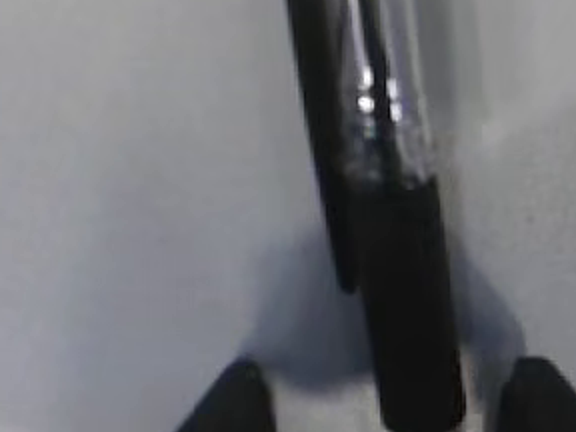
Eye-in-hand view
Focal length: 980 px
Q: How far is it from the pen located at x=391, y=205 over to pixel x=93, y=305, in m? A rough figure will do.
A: 0.04 meters
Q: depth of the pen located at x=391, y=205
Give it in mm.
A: 104 millimeters
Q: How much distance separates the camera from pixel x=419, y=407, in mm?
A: 114 millimeters
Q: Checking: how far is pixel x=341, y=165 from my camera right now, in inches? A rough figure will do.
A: 4 inches
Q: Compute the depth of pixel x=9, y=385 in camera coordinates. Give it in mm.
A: 123 millimeters
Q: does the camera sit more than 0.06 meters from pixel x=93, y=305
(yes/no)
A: Yes
